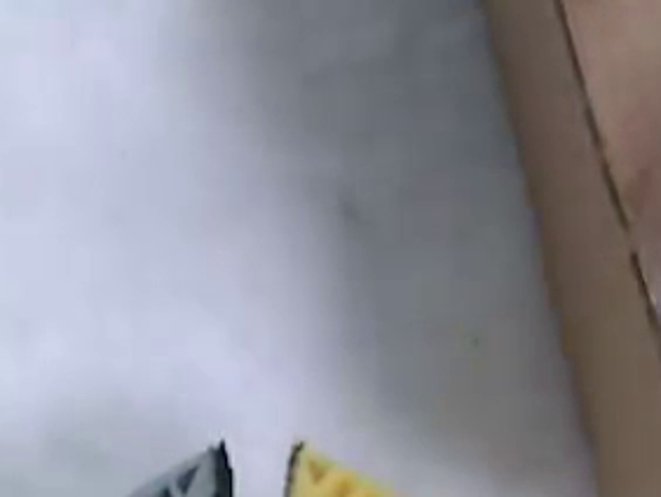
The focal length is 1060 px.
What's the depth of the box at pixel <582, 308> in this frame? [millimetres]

Looks like 146 mm.

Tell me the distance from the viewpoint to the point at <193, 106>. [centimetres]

Close to 17.3 cm.

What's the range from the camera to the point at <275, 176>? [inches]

That's 6.7 in.

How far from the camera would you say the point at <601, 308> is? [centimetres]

13.7 cm or so.

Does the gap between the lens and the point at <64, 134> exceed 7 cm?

yes

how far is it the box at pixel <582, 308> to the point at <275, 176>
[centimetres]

5.3 cm

